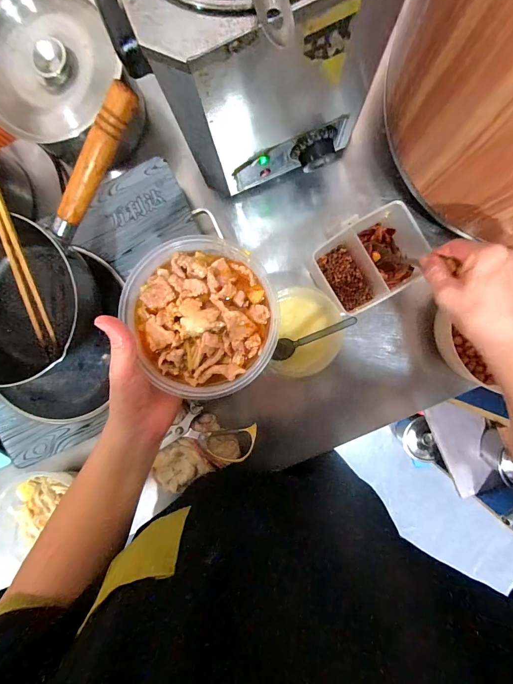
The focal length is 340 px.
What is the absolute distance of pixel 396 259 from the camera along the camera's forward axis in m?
0.43

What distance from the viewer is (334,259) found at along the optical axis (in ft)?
1.49

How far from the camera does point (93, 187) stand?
0.36 meters

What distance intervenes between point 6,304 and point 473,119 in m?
0.54

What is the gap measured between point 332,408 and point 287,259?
0.23 meters

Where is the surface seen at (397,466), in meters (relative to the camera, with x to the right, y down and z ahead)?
(0.500, 0.444, 1.186)

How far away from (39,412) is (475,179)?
573mm

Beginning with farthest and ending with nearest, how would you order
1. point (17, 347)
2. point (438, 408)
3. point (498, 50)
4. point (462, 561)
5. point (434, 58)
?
point (462, 561) > point (438, 408) > point (17, 347) > point (434, 58) > point (498, 50)

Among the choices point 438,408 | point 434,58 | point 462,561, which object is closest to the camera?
point 434,58

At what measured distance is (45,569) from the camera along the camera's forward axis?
0.984ft

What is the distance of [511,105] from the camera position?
0.844ft

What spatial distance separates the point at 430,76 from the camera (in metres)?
0.31

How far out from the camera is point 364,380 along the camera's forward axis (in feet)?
1.60

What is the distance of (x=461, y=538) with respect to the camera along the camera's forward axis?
45.27 inches

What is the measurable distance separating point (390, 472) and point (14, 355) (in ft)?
3.85

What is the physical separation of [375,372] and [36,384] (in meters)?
0.46

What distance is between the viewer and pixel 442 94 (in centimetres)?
30.6

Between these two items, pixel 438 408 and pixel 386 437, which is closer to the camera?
pixel 438 408

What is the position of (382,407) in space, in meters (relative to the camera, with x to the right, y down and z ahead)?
(0.183, 0.096, 0.487)

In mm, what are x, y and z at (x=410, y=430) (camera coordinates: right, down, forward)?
(517, 301, 1129)

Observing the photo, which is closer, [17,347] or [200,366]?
[200,366]

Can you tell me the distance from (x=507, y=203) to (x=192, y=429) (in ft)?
1.43

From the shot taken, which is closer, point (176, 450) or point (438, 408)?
point (176, 450)
